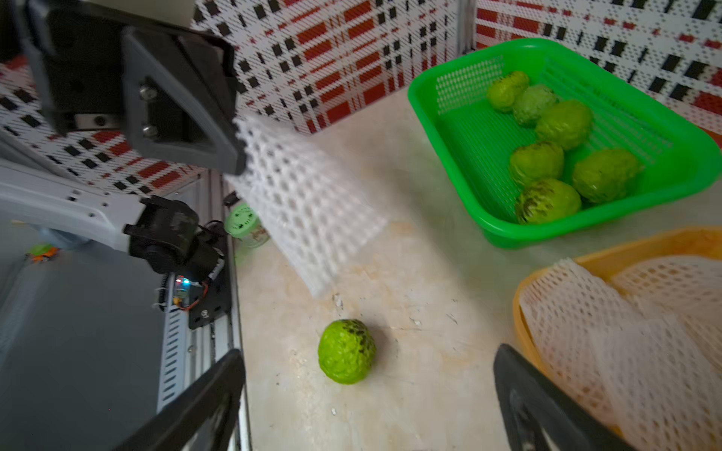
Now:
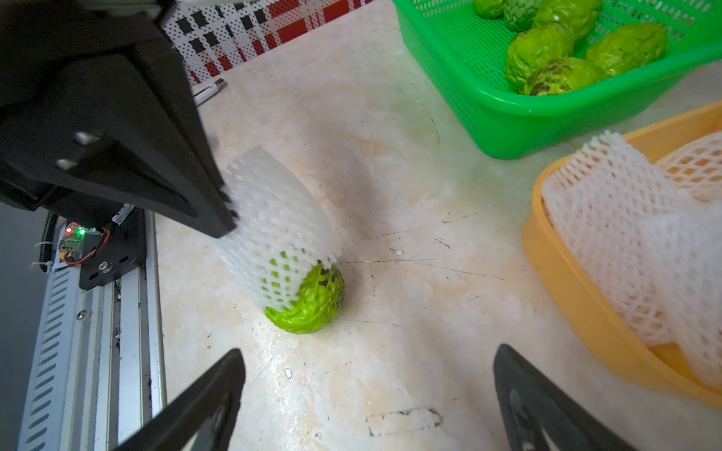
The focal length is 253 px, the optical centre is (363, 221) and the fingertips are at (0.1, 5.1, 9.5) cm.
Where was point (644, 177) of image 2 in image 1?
[597, 296]
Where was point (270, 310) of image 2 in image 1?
[322, 361]
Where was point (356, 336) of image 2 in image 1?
[383, 388]
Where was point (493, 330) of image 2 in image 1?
[486, 396]
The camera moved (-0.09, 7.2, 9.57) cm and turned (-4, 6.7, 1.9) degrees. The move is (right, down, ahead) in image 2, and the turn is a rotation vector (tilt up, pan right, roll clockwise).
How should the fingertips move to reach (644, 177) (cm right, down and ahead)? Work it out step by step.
Match in image 1: (597, 296)
Lens distortion: small
With the camera's turn undone = (597, 296) rotated by (4, -6.7, -1.9) degrees = (546, 265)
Parallax in x = 546 - 644 = -98 px
Pixels from centre = 546 - 363 = 183 px
Depth = (focal length * move right - pixels from centre * move ahead) / parallax = (253 * (-0.09) - 183 * 9.57) / (-98) = (-22.77 - 1751.31) / (-98) = -1774.08 / (-98) = 18.1 cm
Right of the camera ~ 20.2 cm
Down from the camera ~ -2.9 cm
From the fingertips = (right, down, depth) - fingertips = (20.2, -2.9, 18.1) - (0.1, 5.1, 9.5) = (20.1, -8.0, 8.6) cm
Between the fingers? no
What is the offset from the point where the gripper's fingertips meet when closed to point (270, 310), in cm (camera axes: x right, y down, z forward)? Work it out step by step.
Match in image 1: (322, 361)
Lens distortion: small, but non-square pixels can throw off triangulation
Depth ~ 19.0 cm
Right of the camera ~ -7.0 cm
Down from the camera ~ 6.2 cm
From the fingertips = (right, down, depth) - fingertips = (-7.0, 6.2, 19.0) - (0.1, 5.1, 9.5) = (-7.1, 1.1, 9.5) cm
Between the fingers? no
